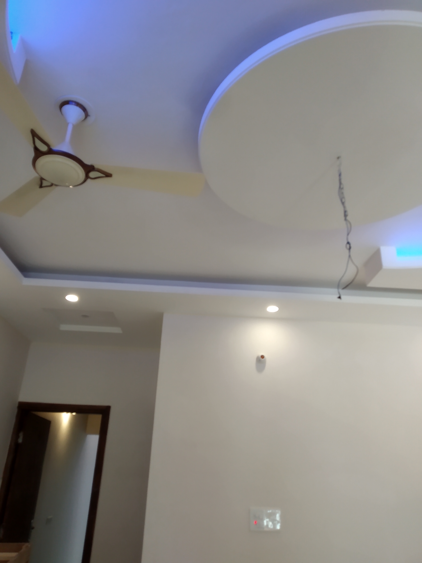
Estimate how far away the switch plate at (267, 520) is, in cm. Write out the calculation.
Edges: (249, 519), (280, 519)
True size ≈ 22.9 cm
Size in pixels = 280 - 249 = 31 px
Focal length ≈ 420 px
Distance from the camera = focal length · true size / size in pixels = 420 · 22.9 / 31 = 310.3 cm
